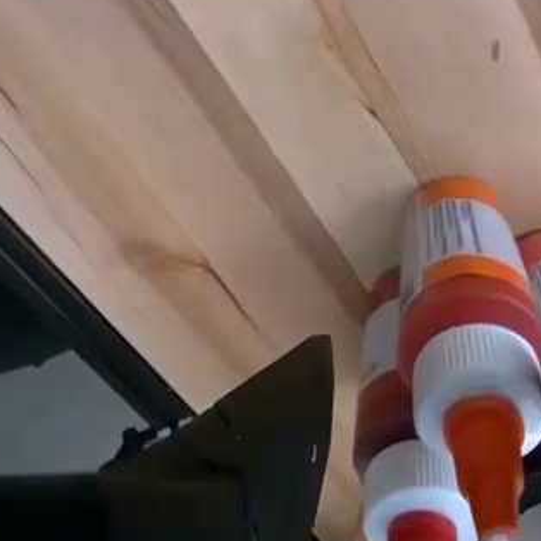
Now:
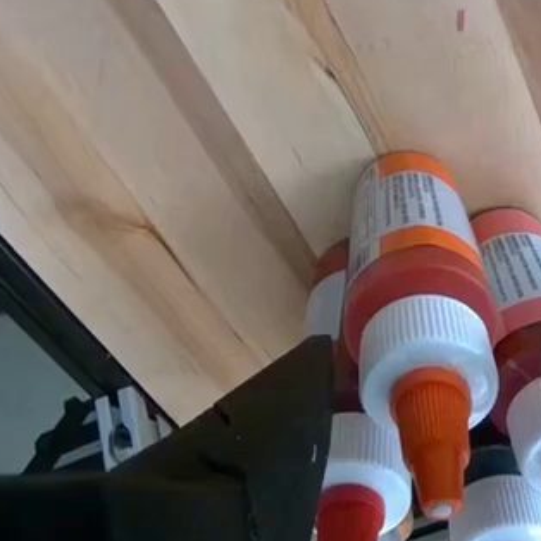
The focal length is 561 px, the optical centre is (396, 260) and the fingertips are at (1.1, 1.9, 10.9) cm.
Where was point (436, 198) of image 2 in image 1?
[476, 226]
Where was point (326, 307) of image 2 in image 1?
[382, 339]
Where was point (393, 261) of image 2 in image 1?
[438, 291]
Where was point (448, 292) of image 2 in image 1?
[495, 319]
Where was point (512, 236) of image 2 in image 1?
out of view
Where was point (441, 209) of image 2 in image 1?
[481, 237]
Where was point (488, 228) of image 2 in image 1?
[534, 251]
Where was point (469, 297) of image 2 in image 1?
[516, 323]
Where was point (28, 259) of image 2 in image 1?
[95, 301]
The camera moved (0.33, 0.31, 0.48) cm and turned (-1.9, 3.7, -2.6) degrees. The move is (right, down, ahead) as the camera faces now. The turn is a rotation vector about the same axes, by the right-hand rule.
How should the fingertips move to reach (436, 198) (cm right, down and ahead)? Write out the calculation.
Same point in image 1: (476, 226)
Lens distortion: small, but there's too little parallax to triangulate reliably
Estimated depth ~ 14.5 cm
Right of the camera = (x - centre x) * depth / focal length = (436 - 396) * 14.5 / 561 = 1.0 cm
Down from the camera = (y - centre y) * depth / focal length = (198 - 260) * 14.5 / 561 = -1.6 cm
Offset = (right, down, depth) - fingertips = (1.0, -1.6, 14.5) - (1.1, 1.9, 10.9) = (-0.1, -3.5, 3.6) cm
Between the fingers? no
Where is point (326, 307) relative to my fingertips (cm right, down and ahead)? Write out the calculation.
Same point in image 1: (382, 339)
Lens distortion: small, but there's too little parallax to triangulate reliably
Estimated depth ~ 16.5 cm
Right of the camera = (x - centre x) * depth / focal length = (326 - 396) * 16.5 / 561 = -2.1 cm
Down from the camera = (y - centre y) * depth / focal length = (307 - 260) * 16.5 / 561 = 1.4 cm
Offset = (right, down, depth) - fingertips = (-2.1, 1.4, 16.5) - (1.1, 1.9, 10.9) = (-3.2, -0.5, 5.6) cm
Between the fingers? no
